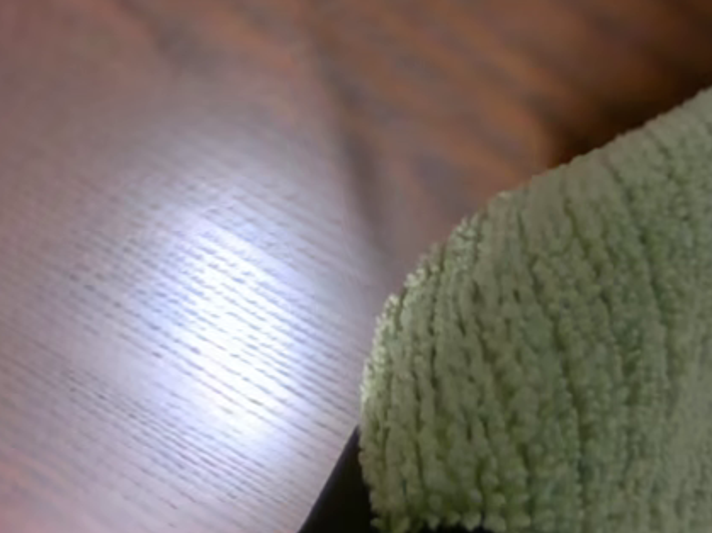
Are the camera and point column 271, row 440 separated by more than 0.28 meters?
No

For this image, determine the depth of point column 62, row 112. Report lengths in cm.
17.3 centimeters

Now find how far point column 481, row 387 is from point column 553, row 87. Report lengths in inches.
3.9 inches

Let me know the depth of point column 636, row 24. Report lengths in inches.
5.3 inches

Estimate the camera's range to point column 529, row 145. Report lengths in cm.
14.9 centimeters

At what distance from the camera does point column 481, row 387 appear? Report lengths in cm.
7.6 centimeters

